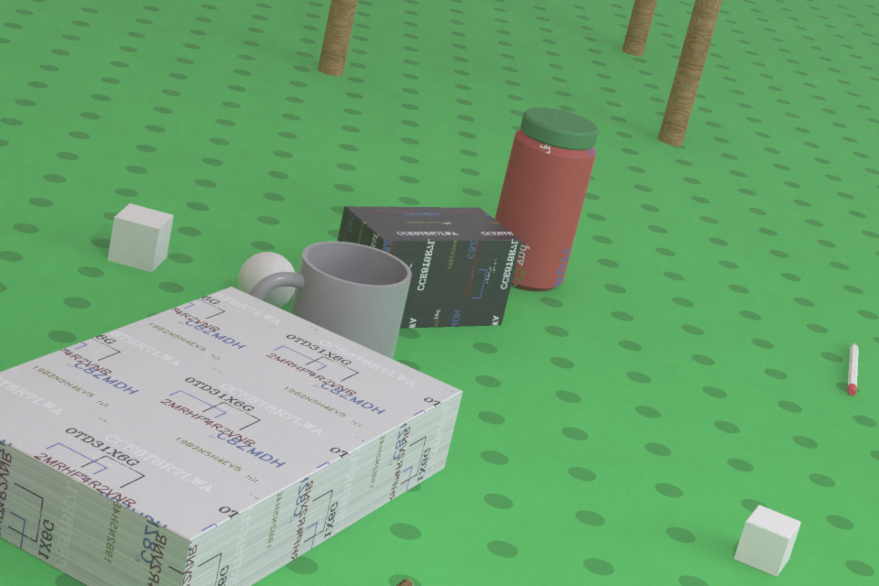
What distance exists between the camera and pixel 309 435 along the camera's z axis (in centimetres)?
105.8

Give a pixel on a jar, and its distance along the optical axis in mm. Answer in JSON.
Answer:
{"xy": [547, 192], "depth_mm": 1467}

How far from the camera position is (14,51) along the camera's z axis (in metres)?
1.80

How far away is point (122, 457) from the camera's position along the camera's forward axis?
0.99 metres

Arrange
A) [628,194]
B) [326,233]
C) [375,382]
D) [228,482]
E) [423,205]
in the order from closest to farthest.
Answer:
1. [228,482]
2. [375,382]
3. [326,233]
4. [423,205]
5. [628,194]

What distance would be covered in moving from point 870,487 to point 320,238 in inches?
19.43

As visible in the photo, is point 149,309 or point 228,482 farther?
point 149,309

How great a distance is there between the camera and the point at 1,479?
984 millimetres

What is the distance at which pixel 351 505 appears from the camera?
3.537ft

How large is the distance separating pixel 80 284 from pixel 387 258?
0.23 metres

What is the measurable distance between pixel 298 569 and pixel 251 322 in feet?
0.69

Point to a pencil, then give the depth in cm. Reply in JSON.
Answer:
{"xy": [852, 370], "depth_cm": 147.8}

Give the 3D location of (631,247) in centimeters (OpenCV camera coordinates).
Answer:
(17.4, -4.1, 166.0)

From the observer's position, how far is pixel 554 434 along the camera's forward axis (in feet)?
4.15

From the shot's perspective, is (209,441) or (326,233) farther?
(326,233)

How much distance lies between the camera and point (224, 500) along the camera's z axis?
3.178ft

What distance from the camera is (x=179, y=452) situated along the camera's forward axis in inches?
39.60

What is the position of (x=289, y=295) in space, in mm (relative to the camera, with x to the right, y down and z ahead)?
(-110, 2, 1343)

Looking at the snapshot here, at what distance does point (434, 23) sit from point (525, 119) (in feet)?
2.76
